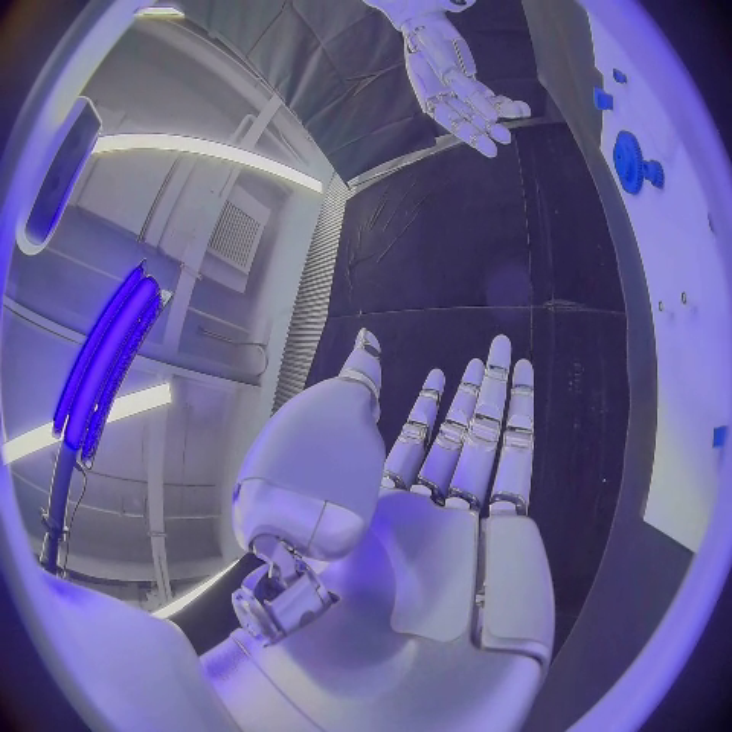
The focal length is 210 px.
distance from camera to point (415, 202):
35 in
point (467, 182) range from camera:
29 in
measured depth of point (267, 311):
70 in
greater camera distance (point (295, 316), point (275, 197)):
point (275, 197)
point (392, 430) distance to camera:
30 in
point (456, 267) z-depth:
28 in
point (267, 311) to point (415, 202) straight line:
59 in
